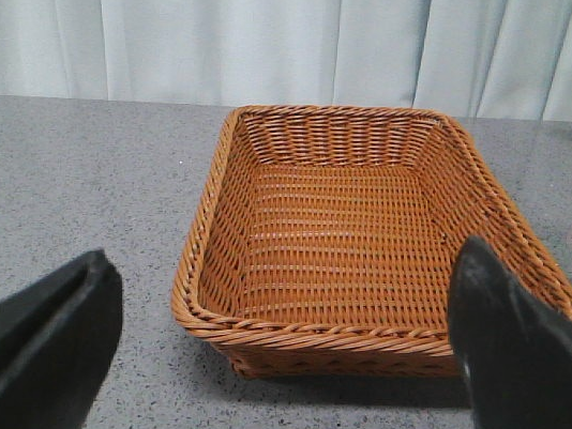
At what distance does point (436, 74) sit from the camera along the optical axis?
0.70 m

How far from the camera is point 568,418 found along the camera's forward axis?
0.07 metres

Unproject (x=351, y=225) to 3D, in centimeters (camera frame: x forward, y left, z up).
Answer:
(47.7, -6.0, -1.0)

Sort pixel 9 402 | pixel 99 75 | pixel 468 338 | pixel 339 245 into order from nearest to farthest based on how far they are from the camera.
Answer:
pixel 9 402, pixel 468 338, pixel 339 245, pixel 99 75

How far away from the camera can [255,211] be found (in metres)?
0.49

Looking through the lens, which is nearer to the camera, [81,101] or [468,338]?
[468,338]

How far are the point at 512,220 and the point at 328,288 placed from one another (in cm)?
14.6

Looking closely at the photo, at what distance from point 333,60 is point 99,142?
32.0 cm

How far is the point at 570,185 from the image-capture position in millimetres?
584

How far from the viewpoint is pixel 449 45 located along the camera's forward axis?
681 millimetres

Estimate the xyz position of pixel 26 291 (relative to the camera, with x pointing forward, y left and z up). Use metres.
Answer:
(0.082, 0.039, -0.012)

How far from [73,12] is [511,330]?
719 mm

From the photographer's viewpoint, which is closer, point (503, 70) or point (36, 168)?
point (36, 168)

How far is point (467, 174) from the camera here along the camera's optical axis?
0.47m

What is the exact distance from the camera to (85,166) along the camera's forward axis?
0.58m

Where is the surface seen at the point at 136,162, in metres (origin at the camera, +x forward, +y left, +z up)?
(0.588, 0.166, 0.059)

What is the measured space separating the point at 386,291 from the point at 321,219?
0.10 metres

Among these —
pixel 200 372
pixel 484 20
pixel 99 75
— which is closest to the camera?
pixel 200 372

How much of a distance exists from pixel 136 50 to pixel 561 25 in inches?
22.39

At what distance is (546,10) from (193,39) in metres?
0.47

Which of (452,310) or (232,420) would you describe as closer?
(452,310)

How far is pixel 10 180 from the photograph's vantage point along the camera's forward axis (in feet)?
1.78

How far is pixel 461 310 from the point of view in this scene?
102mm
